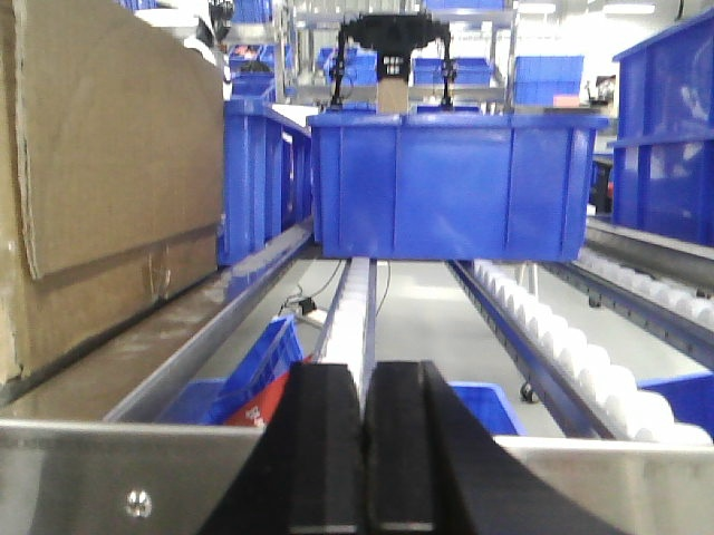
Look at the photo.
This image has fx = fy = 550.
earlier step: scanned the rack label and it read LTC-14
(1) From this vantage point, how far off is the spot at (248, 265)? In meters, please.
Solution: 0.473
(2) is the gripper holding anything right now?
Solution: no, nothing that i can see
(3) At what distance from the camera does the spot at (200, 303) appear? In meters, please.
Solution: 0.366
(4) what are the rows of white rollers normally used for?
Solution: letting boxes or bins slide along easily
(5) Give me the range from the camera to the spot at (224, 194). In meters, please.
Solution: 0.581
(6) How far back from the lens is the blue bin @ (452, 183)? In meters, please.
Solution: 0.661
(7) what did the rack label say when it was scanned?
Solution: LTC-14
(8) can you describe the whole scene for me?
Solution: it looks like a storage or warehouse area with metal rails and rows of white rollers running away from the camera. there are blue plastic bins in the middle and on the right, and a big brown cardboard box on the left. more blue bins and metal racks are visible in the background.
